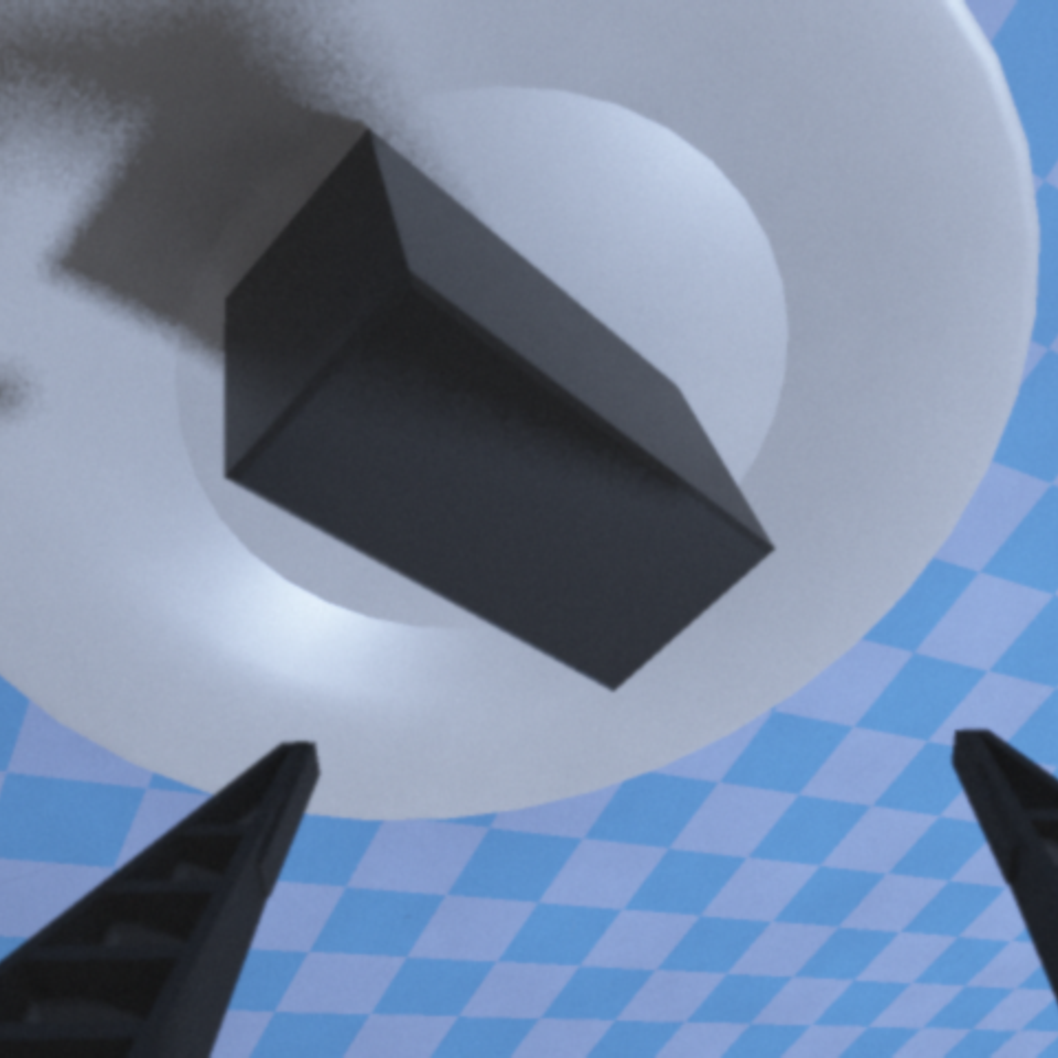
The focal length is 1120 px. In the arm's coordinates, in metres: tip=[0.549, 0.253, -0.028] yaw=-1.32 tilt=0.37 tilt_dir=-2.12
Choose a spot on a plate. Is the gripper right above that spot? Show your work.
Plate: at (611, 162)
Where the gripper would land: (566, 566)
Error right in the picture ≈ 0.022 m
Error up in the picture ≈ 0.039 m
Picture right, in the arm's axes = (cos(yaw), sin(yaw)) = (cos(-1.32), sin(-1.32)) = (0.248, -0.969)
Picture up, in the arm's axes = (-sin(yaw), cos(yaw)) = (0.969, 0.248)
Move = error right × picture right + error up × picture up = 0.022 × (0.248, -0.969) + 0.039 × (0.969, 0.248) = (0.043, -0.012) m
Goal = tip + move = (0.549, 0.253) + (0.043, -0.012) = (0.592, 0.241) m
Distance to move = √(0.043² + (-0.012)²) = 0.045 m
Lined up (within 0.02 m)? 0.045 ≥ 0.02, so no
